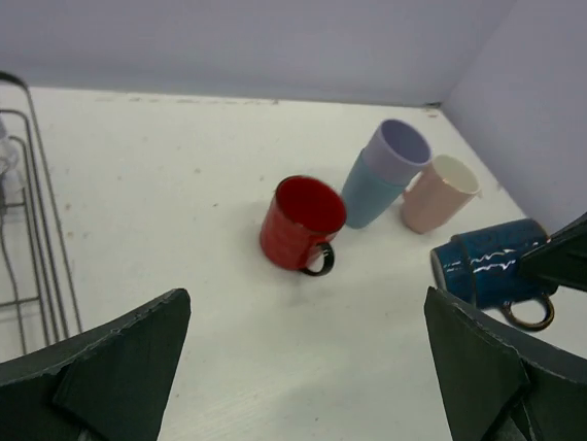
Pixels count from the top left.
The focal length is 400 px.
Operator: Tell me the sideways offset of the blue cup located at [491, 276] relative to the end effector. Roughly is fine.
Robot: right 13cm
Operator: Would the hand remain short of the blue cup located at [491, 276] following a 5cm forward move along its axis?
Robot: yes
